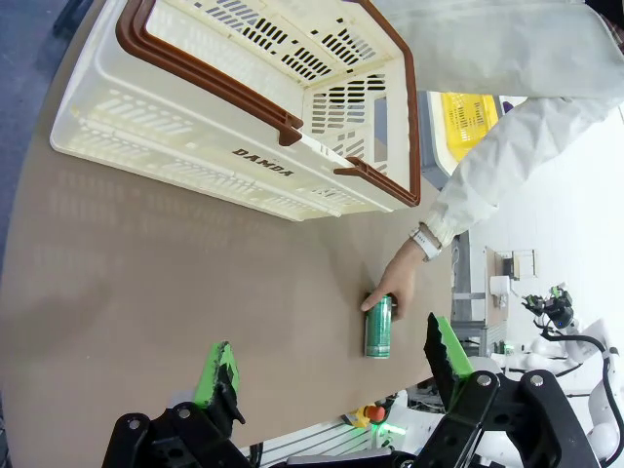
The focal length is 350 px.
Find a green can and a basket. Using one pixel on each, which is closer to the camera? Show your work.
Green can: at (377, 331), depth: about 66.6 cm
Basket: at (254, 104), depth: about 22.9 cm
Depths: 22.9 < 66.6
Closer: basket
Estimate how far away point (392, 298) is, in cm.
70.0
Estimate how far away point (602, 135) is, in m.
3.108
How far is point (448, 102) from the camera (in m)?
1.316
